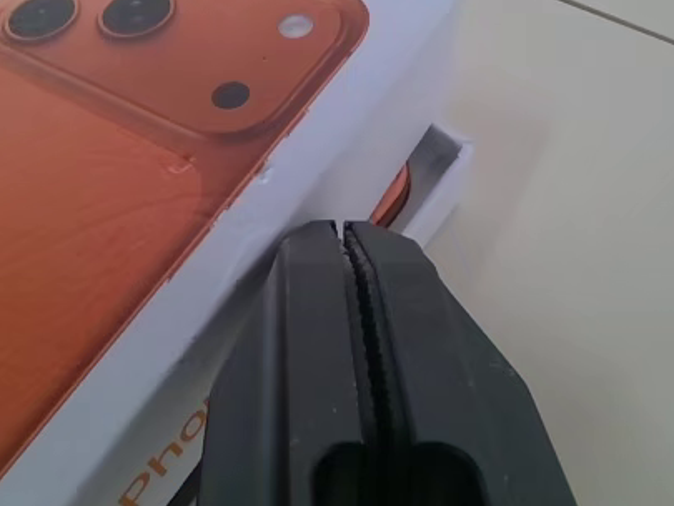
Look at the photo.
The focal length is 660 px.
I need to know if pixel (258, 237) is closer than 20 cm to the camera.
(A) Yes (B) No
A
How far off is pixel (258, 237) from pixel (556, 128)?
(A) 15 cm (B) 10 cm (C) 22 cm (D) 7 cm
B
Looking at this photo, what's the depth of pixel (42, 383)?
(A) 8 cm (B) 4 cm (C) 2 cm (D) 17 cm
A
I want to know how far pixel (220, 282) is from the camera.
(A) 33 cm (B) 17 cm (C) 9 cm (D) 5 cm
C
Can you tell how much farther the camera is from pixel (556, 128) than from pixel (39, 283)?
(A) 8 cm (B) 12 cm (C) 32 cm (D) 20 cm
A
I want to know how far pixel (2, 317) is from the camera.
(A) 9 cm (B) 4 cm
A
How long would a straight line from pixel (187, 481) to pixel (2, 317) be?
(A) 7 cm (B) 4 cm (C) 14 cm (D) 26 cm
B
